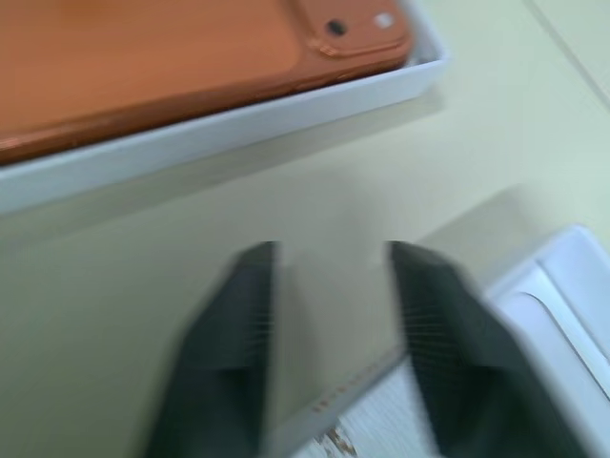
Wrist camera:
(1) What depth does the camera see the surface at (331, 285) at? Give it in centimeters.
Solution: approximately 11.4 cm
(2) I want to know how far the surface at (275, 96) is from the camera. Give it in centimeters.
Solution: approximately 11.6 cm
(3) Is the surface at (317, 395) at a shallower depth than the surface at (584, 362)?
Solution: yep
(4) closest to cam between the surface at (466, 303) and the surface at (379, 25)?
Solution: the surface at (466, 303)
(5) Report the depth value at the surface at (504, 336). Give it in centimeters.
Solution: approximately 6.6 cm
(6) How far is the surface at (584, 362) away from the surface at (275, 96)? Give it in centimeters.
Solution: approximately 14.7 cm
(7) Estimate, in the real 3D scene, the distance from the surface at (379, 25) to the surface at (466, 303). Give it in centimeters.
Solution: approximately 10.3 cm
